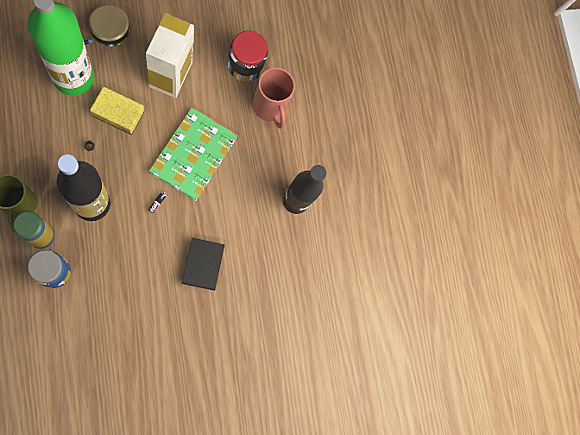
Estimate the camera's range to the jar at x=48, y=268.
[A] 2.0 meters
[B] 0.7 meters
[C] 1.2 meters
[D] 0.4 meters
-> C
Which lies at a shorter distance from the camera: the surface at x=474, y=5 or the mug at x=11, y=195?
[A] the surface at x=474, y=5
[B] the mug at x=11, y=195
-> B
Is the surface at x=420, y=406 more remote from the camera than the can at x=33, y=230?
[A] Yes
[B] No
-> A
Checking: how far is the surface at x=84, y=79 from my camera right now?
[A] 1.3 meters
[B] 0.8 meters
-> A
